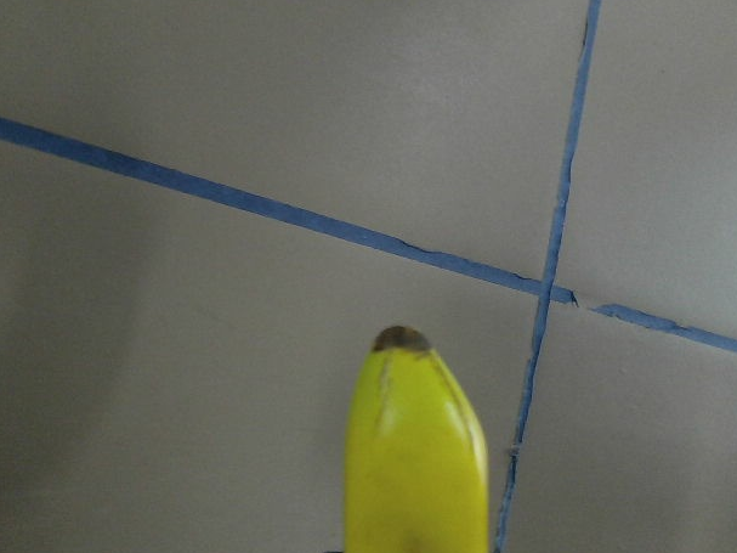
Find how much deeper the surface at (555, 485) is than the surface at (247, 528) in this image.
3.1 in

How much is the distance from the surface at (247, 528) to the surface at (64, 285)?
6.2 in

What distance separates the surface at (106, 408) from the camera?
10.9 in

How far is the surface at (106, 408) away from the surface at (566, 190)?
12.3 in

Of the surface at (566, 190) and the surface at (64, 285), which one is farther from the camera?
the surface at (566, 190)

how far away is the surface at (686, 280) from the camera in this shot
17.0 in

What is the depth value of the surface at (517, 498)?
14.6 in

